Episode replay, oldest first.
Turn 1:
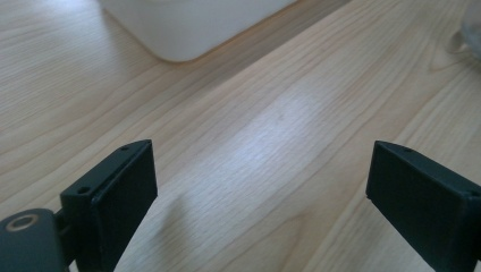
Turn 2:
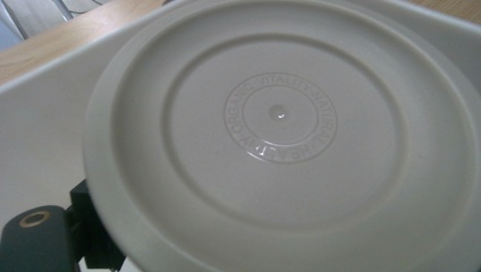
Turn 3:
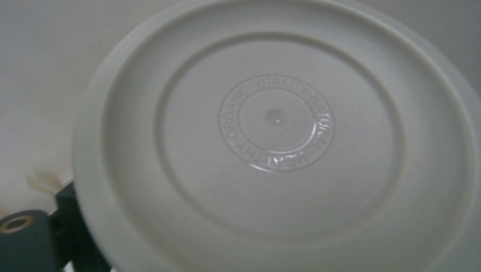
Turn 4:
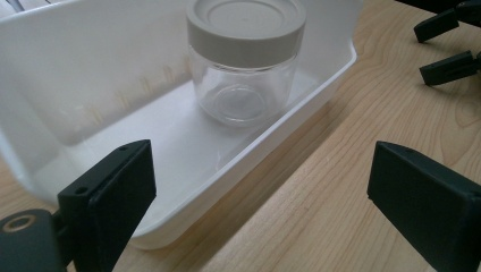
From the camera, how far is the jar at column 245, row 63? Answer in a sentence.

That's 14.4 centimetres.

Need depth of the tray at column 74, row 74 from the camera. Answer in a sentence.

It's about 17.5 centimetres away.

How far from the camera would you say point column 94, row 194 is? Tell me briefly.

6.2 centimetres, roughly.

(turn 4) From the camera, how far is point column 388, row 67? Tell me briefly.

Maybe 28.3 centimetres.

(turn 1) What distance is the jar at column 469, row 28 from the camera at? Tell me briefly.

16.6 centimetres, roughly.

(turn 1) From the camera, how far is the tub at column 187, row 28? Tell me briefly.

13.6 centimetres, roughly.

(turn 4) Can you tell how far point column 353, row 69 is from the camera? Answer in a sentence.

Point column 353, row 69 sits about 27.7 centimetres away.

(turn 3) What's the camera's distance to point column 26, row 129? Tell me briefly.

Approximately 9.8 centimetres.

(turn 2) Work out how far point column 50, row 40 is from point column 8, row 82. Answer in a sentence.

It comes to 6.6 centimetres.

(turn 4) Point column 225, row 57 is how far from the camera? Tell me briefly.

14.4 centimetres from the camera.

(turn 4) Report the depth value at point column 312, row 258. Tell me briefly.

15.3 centimetres, roughly.

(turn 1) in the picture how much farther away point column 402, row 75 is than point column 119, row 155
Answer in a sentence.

Point column 402, row 75 is 8.7 centimetres farther back.

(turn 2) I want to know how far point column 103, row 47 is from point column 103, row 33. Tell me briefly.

Close to 2.7 centimetres.

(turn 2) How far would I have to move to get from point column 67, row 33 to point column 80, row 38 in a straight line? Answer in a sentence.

They're about 2.3 centimetres apart.

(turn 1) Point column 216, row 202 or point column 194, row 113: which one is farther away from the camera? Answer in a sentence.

It's point column 194, row 113.

